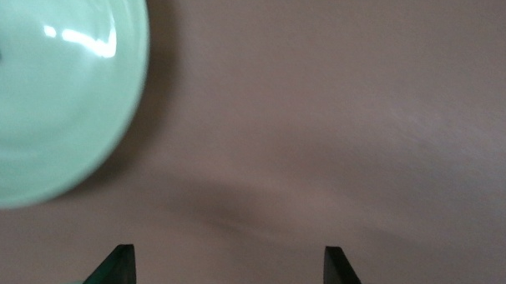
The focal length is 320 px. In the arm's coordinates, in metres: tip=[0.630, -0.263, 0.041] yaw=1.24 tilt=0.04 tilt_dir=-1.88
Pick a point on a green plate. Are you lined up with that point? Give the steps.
Green plate: at (64, 10)
Where the gripper would land: (237, 232)
Error right in the picture ≈ -0.102 m
Error up in the picture ≈ 0.141 m
Picture right, in the arm's axes = (cos(yaw), sin(yaw)) = (cos(1.24), sin(1.24)) = (0.325, 0.946)
Picture up, in the arm's axes = (-sin(yaw), cos(yaw)) = (-0.946, 0.325)
Move = error right × picture right + error up × picture up = -0.102 × (0.325, 0.946) + 0.141 × (-0.946, 0.325) = (-0.167, -0.051) m
Target = tip + move = (0.630, -0.263) + (-0.167, -0.051) = (0.463, -0.314) m
Length of the move = √((-0.167)² + (-0.051)²) = 0.175 m
Lined up (within 0.02 m)? 0.175 ≥ 0.02, so no
